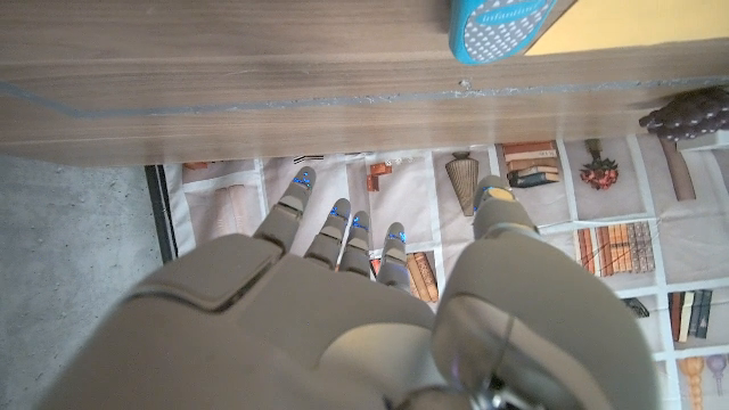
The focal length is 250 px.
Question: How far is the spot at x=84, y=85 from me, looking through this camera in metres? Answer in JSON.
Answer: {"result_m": 0.21}

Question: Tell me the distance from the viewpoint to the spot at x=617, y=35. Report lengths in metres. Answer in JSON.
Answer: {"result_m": 0.21}

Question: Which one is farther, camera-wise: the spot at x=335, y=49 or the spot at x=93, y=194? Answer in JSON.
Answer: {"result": "spot at x=93, y=194"}

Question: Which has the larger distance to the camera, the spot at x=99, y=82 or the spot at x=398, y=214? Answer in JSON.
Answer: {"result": "spot at x=398, y=214"}

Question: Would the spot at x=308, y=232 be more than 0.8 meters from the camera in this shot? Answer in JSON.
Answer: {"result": false}

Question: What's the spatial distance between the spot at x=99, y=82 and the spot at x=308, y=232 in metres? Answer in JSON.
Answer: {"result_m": 0.36}

